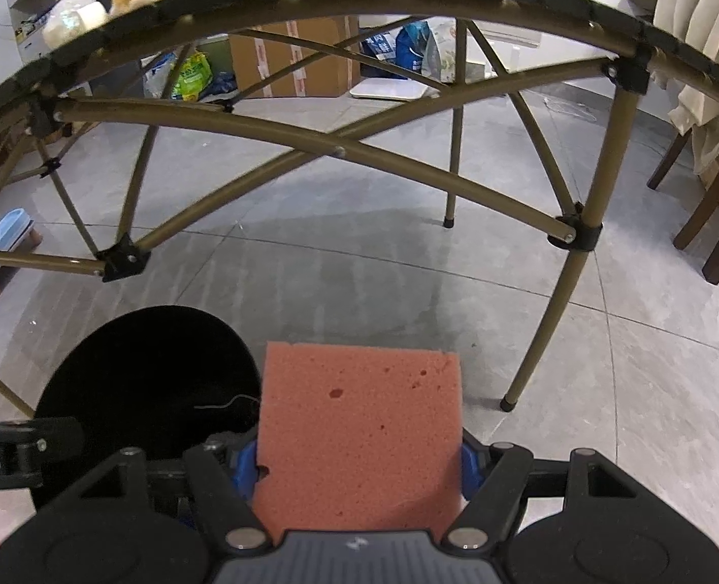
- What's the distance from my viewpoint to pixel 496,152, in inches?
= 41.4
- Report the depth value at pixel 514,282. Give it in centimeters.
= 66.8
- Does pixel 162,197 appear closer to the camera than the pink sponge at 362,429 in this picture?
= Nope.
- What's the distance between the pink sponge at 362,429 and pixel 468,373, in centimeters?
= 46.9
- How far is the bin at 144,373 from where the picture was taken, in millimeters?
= 324
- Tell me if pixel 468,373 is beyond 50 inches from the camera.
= Nope.
